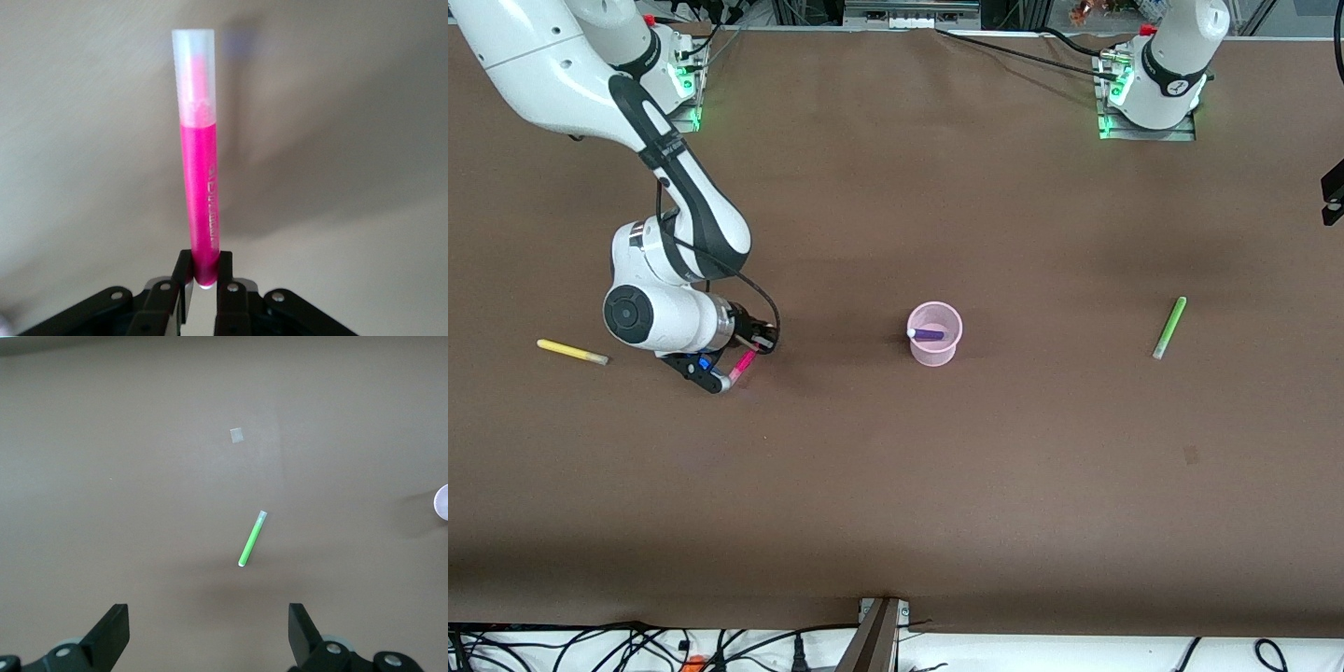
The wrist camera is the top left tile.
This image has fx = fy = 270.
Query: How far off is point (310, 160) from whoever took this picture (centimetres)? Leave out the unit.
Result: 16.2
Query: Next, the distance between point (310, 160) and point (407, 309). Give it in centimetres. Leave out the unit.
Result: 16.4
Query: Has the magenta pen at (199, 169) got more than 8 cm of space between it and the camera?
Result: Yes
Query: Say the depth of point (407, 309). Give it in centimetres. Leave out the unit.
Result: 21.9
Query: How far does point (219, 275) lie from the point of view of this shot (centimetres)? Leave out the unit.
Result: 13.0
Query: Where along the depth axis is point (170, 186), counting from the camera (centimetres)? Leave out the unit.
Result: 17.7
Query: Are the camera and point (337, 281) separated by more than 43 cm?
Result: No
